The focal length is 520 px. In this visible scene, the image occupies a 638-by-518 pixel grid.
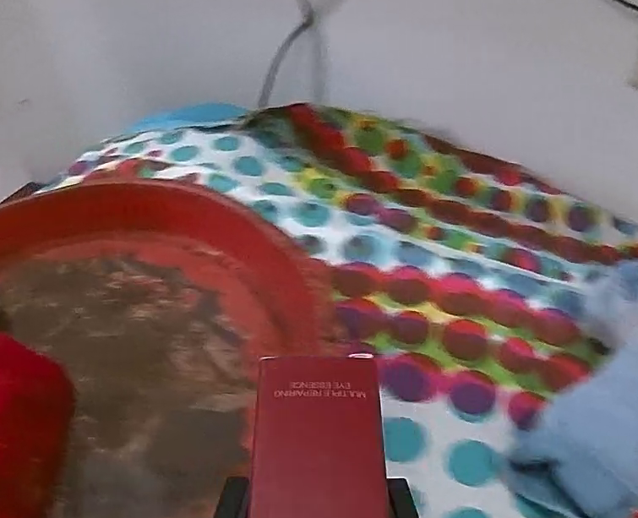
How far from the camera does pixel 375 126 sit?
40.7 cm

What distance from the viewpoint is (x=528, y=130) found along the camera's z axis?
1.211 ft

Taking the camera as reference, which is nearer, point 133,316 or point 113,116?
point 133,316

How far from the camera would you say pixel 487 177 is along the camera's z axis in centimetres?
39.2

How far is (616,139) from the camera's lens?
0.33 meters

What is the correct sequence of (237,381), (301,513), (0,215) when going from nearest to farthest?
(301,513), (237,381), (0,215)

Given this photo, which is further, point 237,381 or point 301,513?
point 237,381

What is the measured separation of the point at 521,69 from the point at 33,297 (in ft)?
1.22

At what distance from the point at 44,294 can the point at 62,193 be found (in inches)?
3.06

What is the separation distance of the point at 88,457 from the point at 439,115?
34.7 centimetres

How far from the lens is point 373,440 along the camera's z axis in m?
0.11

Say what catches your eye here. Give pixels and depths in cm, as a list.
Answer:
- polka-dot cloth (488,295): 29.8 cm
- blue sock roll (606,455): 17.7 cm
- dark red MARUBI box (320,464): 10.1 cm

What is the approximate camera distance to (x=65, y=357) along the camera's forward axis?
26.3cm

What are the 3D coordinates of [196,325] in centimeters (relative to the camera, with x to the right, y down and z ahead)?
(-6.8, 3.6, 28.1)

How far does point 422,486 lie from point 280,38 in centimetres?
38.1

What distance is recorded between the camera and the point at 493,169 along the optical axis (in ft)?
1.29

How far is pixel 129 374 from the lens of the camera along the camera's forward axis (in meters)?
0.25

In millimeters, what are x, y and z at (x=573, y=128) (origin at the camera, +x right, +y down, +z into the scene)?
(186, -105, 348)
